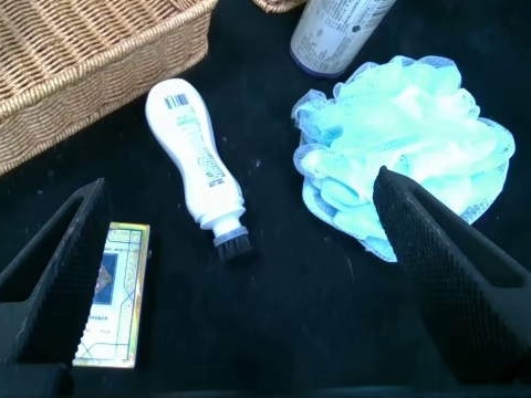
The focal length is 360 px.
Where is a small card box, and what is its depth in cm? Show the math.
Location: (112, 293)
Edge pixels: (104, 367), (123, 224)
Size in the image = √((123 − 104)² + (367 − 224)²) = 144 px
Actual size ≈ 9.5 cm
Depth = focal length × actual size / size in the image = 360 × 9.5 / 144 = 23.8 cm
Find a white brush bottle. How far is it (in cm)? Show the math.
Location: (196, 160)
Edge pixels: (161, 81), (233, 238)
Size in the image = √((233 − 161)² + (238 − 81)²) = 173 px
Actual size ≈ 13.6 cm
Depth = focal length × actual size / size in the image = 360 × 13.6 / 173 = 28.3 cm
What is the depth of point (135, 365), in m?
0.24
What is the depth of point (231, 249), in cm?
25.7
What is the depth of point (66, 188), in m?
0.28
